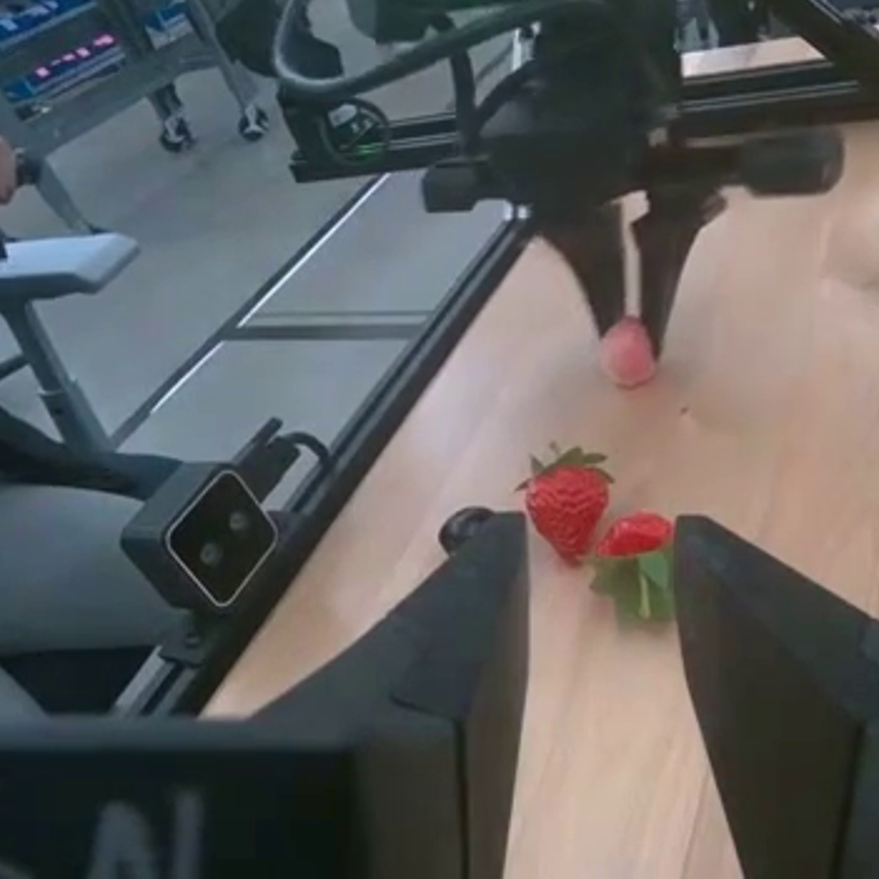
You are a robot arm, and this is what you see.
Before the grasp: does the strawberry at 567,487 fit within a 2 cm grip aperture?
no
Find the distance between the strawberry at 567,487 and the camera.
30.4 cm
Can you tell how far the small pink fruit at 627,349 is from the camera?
37.2 cm
